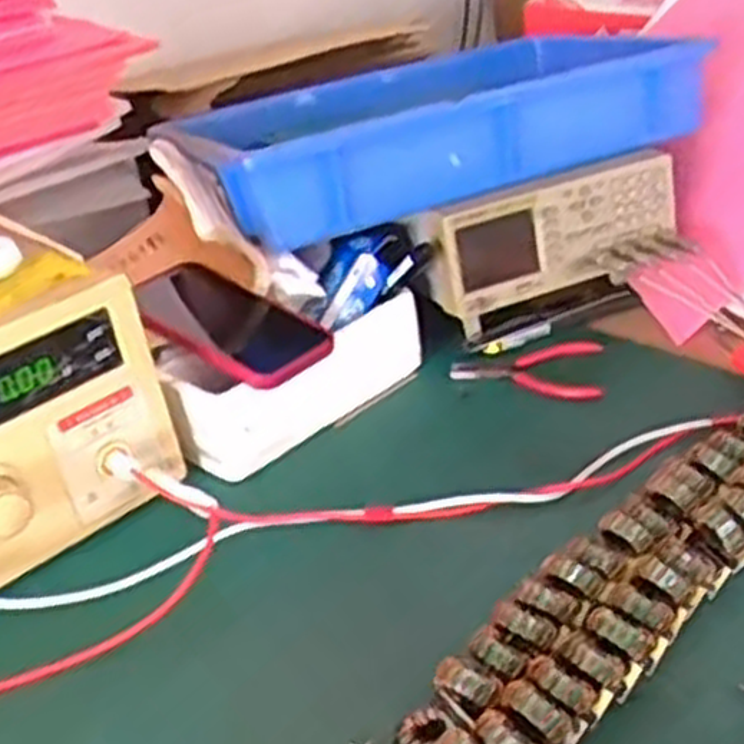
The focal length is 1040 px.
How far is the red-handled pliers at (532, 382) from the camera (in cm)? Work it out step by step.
Opposite edges: (450, 377), (603, 346)
Actual size parallel to the image plane ~ 12.7 cm
Size in pixels = sqrt((603 - 450)**2 + (377 - 346)**2) = 156 px
Depth = focal length * actual size / size in pixels = 1040 * 12.7 / 156 = 84.7 cm
